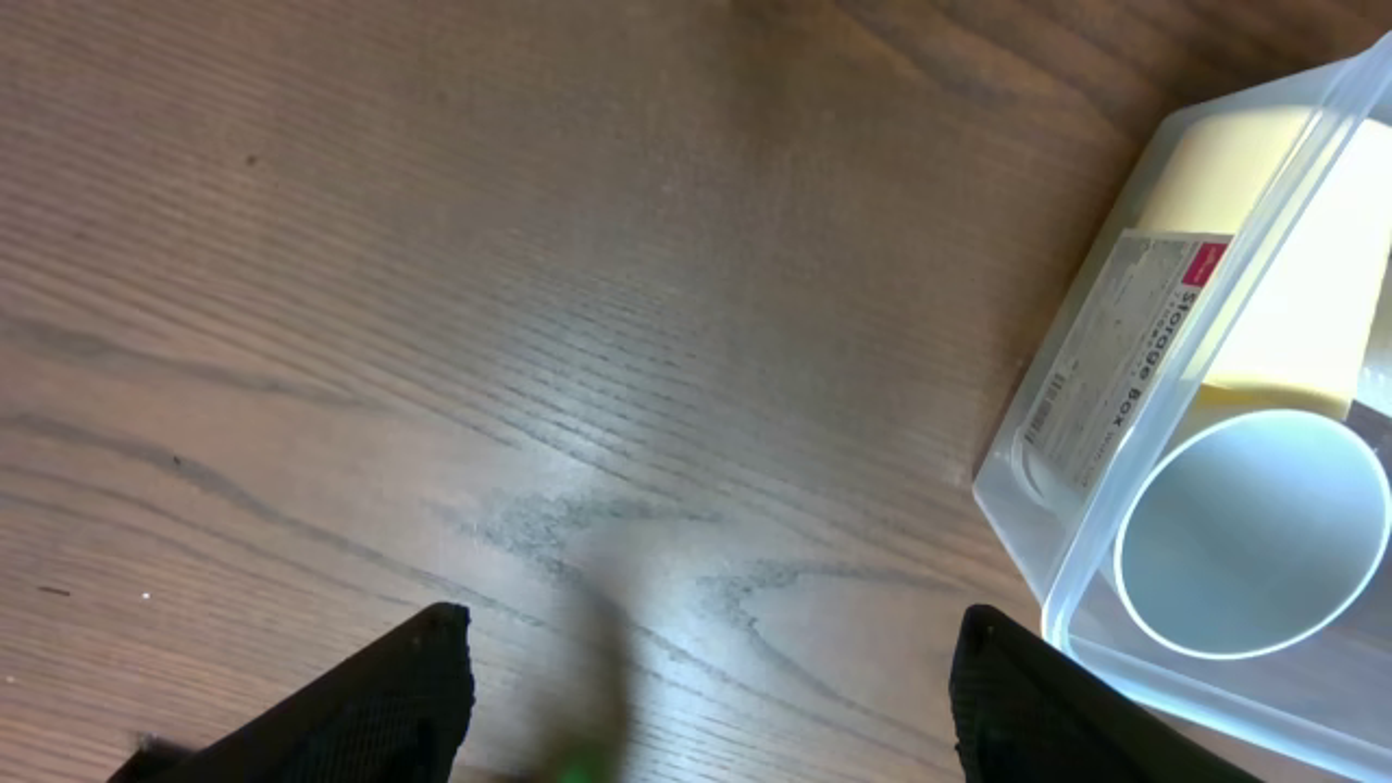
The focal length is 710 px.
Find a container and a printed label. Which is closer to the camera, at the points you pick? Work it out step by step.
Container: pixel (1297, 699), depth: about 23.1 cm
Printed label: pixel (1162, 264), depth: about 20.8 cm
Depths: 20.8 < 23.1
Closer to the camera: printed label
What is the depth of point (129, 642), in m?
0.314
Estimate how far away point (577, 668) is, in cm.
31.5
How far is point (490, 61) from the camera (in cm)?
24.6
